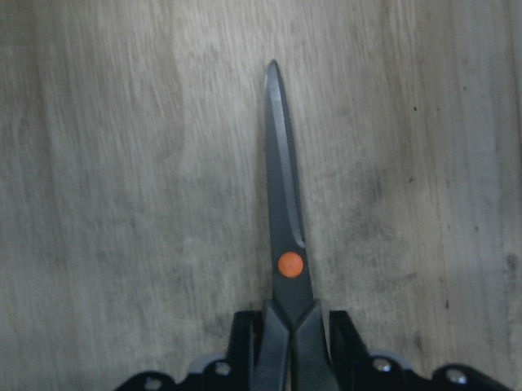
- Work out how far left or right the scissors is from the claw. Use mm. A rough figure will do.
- 5 millimeters to the left
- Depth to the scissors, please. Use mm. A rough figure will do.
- 148 millimeters
